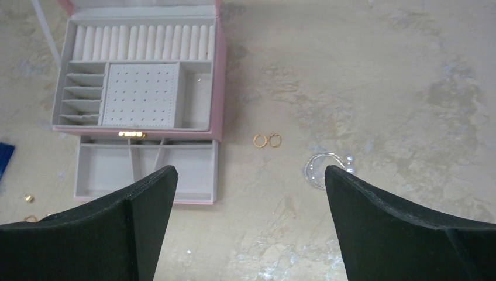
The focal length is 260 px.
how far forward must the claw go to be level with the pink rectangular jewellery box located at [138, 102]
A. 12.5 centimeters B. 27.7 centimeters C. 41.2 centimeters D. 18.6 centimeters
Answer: D
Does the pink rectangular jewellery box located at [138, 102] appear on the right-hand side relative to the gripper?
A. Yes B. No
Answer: B
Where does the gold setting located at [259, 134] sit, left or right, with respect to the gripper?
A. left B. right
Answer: B
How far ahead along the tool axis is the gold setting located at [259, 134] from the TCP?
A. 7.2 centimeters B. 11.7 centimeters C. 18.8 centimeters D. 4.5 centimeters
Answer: C
